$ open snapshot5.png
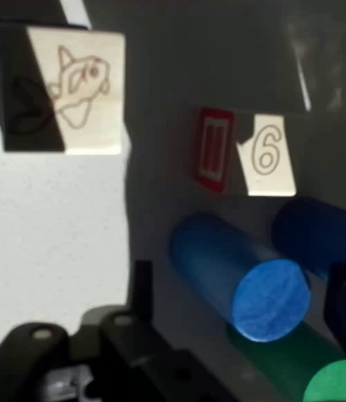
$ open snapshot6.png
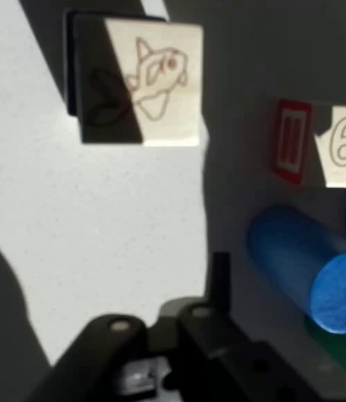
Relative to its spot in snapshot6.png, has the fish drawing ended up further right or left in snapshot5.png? left
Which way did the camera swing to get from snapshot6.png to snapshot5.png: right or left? right
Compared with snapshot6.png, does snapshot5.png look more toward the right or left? right
